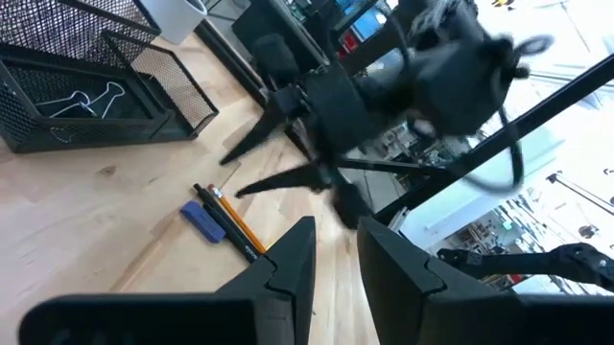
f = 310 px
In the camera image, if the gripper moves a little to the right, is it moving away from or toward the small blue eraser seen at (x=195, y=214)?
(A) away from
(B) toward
A
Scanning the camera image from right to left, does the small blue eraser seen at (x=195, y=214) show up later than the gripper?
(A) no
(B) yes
B
